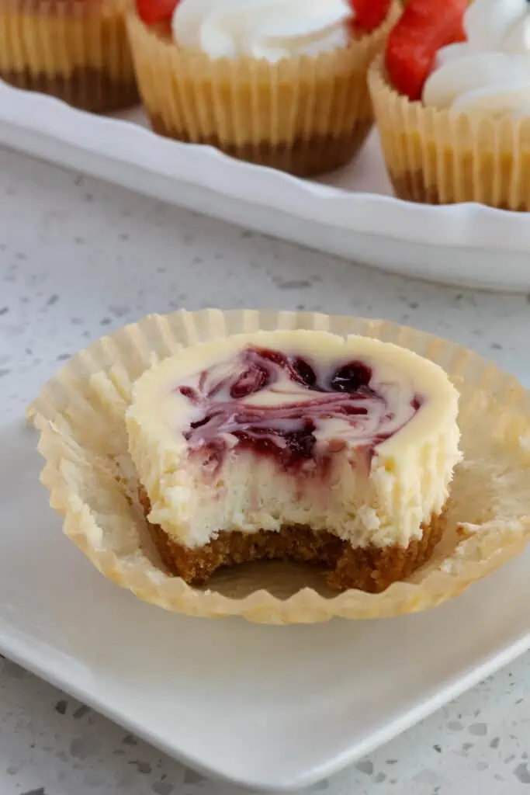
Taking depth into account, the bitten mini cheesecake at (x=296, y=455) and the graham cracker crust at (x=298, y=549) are 1.8 cm apart.
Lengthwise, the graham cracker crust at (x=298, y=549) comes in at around 5.1 cm.
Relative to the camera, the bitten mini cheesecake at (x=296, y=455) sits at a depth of 36.6 cm.
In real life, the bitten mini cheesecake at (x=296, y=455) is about 6.2 cm long.
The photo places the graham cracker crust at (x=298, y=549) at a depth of 37.0 cm.
